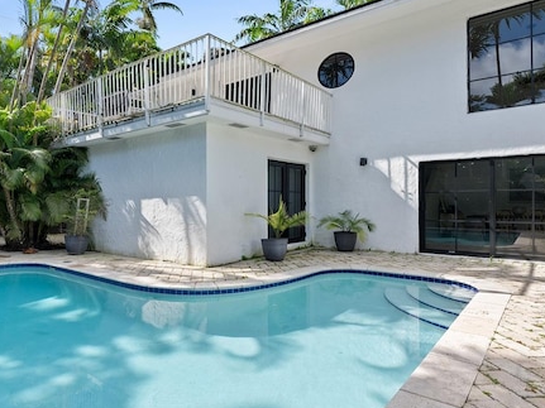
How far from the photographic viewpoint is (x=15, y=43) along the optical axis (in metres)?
13.7

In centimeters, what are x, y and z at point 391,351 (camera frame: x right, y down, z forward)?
(127, 161, 426)

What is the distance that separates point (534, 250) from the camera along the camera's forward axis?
8.35m

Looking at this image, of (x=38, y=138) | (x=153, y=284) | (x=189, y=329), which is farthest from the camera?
(x=38, y=138)

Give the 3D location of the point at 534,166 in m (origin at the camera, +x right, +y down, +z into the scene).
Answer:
(5.34, -0.79, 8.28)

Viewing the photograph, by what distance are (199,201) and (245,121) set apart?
193cm

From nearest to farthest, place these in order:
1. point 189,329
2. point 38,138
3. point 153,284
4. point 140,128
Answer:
point 189,329
point 153,284
point 140,128
point 38,138

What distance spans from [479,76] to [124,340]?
29.2 feet

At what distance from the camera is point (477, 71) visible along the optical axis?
8805 mm

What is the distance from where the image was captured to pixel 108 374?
3.55 metres

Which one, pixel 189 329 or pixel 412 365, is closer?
pixel 412 365

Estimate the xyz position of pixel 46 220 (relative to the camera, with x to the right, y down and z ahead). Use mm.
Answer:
(-5826, 422, 9152)

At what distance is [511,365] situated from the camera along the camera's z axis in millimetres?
3300

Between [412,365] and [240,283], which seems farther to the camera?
[240,283]

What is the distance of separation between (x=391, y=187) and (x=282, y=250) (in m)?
3.33

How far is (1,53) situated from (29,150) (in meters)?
8.96

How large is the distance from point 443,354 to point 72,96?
10386 millimetres

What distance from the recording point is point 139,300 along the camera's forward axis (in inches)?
236

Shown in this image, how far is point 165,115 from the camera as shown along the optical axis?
7.50m

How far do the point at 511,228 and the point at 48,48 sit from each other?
54.0 ft

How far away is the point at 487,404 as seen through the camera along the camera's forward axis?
105 inches

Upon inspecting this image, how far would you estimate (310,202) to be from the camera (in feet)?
35.7

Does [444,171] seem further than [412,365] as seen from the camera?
Yes
